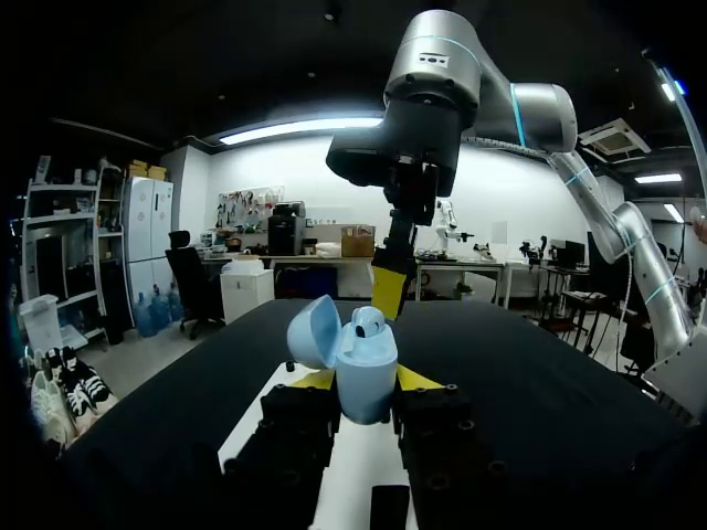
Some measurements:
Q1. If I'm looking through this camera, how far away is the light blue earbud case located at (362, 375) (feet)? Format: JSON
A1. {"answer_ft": 0.3}

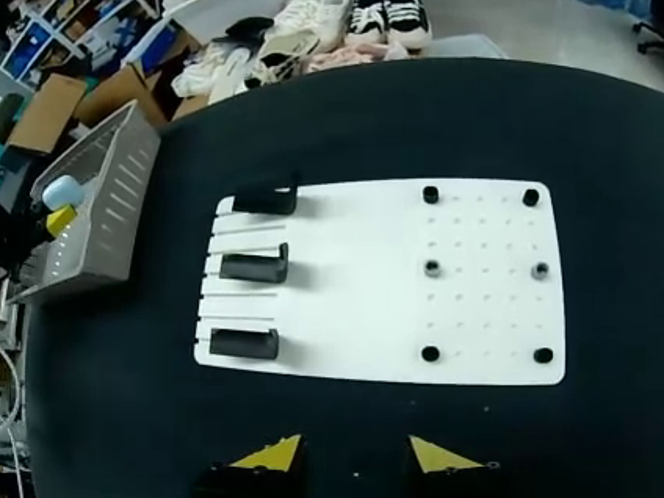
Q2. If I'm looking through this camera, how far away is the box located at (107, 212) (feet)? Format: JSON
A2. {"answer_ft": 1.0}

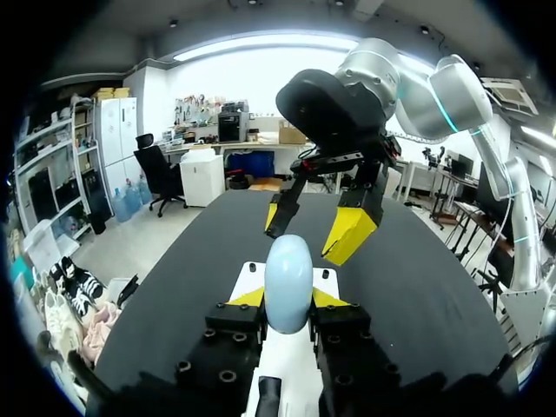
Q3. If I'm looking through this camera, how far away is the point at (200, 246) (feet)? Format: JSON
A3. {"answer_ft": 1.2}

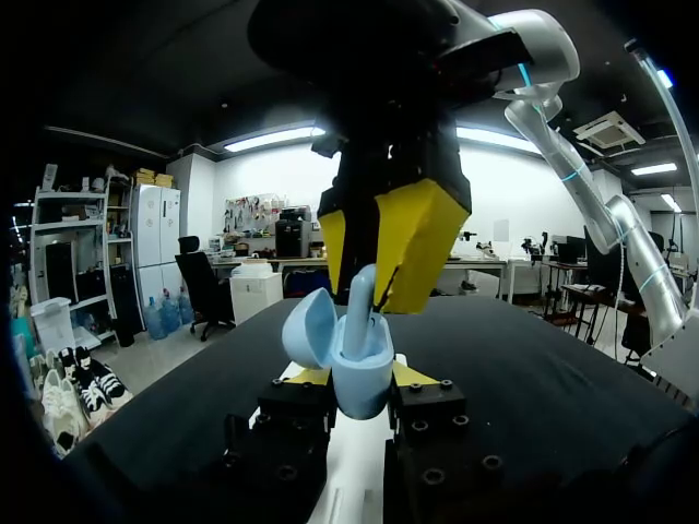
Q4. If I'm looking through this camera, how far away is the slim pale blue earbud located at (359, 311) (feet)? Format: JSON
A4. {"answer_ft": 0.3}

